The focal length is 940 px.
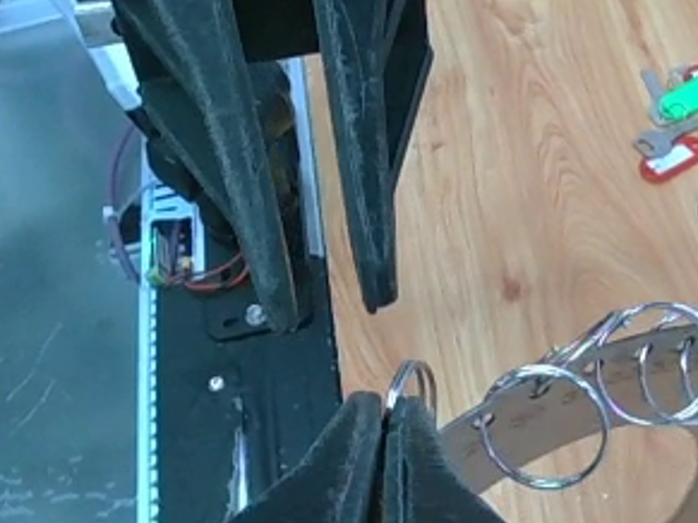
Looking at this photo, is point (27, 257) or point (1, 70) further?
point (1, 70)

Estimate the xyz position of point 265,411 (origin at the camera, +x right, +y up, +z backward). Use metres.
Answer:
(-0.051, -0.093, -0.578)

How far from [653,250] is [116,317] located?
35.8 cm

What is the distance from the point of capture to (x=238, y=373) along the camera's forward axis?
59.7 cm

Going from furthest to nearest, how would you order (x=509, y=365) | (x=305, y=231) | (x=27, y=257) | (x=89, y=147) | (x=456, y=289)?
1. (x=89, y=147)
2. (x=27, y=257)
3. (x=305, y=231)
4. (x=456, y=289)
5. (x=509, y=365)

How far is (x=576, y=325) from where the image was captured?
0.561 m

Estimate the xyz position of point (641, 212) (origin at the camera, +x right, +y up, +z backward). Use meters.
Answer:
(0.190, 0.032, -0.594)

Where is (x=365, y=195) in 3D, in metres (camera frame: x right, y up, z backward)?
(0.003, 0.011, -0.156)

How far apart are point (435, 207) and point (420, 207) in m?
0.010

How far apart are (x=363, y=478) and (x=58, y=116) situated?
711 mm

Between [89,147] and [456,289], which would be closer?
[456,289]

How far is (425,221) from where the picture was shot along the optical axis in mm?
629

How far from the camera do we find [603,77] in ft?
2.165

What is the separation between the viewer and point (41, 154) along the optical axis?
74.4 centimetres

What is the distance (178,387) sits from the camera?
1.971 ft

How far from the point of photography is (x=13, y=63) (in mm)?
811

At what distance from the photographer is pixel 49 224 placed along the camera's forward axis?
2.307 ft

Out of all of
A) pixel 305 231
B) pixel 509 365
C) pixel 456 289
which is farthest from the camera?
pixel 305 231

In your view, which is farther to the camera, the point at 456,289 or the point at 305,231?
the point at 305,231

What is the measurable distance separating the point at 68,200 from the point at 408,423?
0.627 metres

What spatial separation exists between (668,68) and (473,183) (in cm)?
16.4

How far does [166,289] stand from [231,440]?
0.127 metres

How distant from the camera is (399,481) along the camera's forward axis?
105mm
